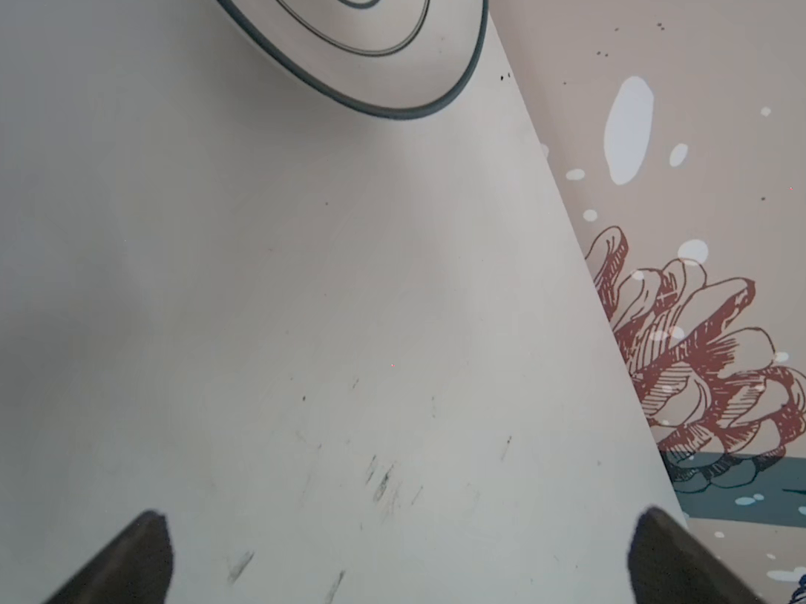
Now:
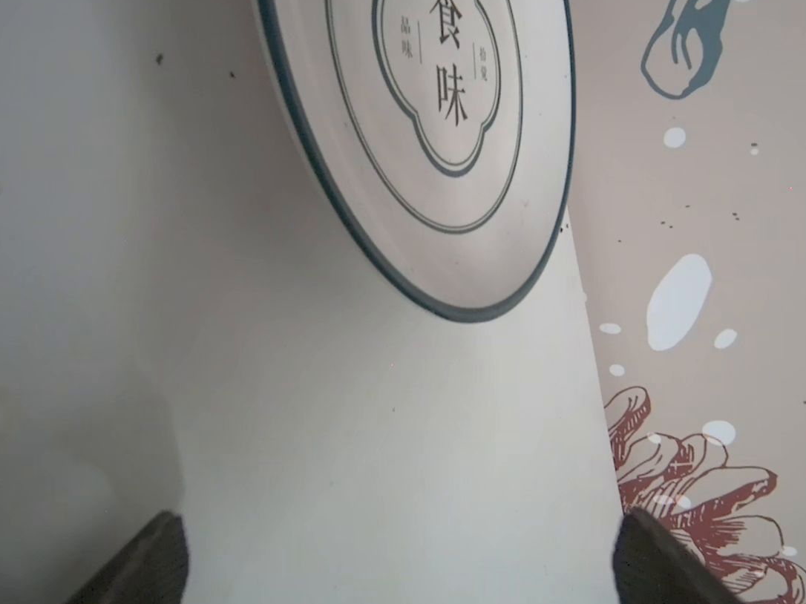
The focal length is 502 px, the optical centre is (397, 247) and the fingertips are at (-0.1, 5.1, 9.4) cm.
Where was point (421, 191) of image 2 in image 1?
[324, 17]
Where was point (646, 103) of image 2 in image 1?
out of view
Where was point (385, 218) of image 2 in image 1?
[288, 33]
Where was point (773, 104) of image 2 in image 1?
out of view
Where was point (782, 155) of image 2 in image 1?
out of view
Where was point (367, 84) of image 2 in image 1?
out of view
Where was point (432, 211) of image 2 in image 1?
[340, 35]
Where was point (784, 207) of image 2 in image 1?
[700, 3]
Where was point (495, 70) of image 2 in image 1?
out of view
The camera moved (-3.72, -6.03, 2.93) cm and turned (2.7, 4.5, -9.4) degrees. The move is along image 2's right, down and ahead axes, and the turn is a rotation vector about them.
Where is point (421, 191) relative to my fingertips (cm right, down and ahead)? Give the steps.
Same point in image 1: (324, 17)
Lens distortion: small
Without the rotation = (324, 17) rotated by (-2.7, -4.5, 9.4) degrees = (322, 31)
Disparity in y = 31 − 191 = -160 px
Pixels from centre = 31 − 247 = -216 px
Depth = (focal length × move down − pixels from centre × move ahead) ÷ disparity = (502 × (-6.03) − (-216) × 2.93) ÷ (-160) = (-3027.06 − (-632.88)) ÷ (-160) = -2394.18 ÷ (-160) = 15.0 cm
Right of the camera = (x − centre x) × depth ÷ focal length = (421 − 397) × 15.0 ÷ 502 = 0.7 cm
Down from the camera = (y − centre y) × depth ÷ focal length = (191 − 247) × 15.0 ÷ 502 = -1.7 cm
From the fingertips = (right, down, depth) − fingertips = (0.7, -1.7, 15.0) − (-0.1, 5.1, 9.4) = (0.8, -6.8, 5.6) cm
Between the fingers? no
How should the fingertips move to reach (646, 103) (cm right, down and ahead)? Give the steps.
Same point in image 1: out of view, so can't triangulate
Estimated depth ≈ 25.3 cm
Right of the camera ≈ 12.5 cm
Down from the camera ≈ -6.8 cm
From the fingertips = (right, down, depth) − fingertips = (12.5, -6.8, 25.3) − (-0.1, 5.1, 9.4) = (12.6, -11.9, 15.9) cm
Between the fingers? no
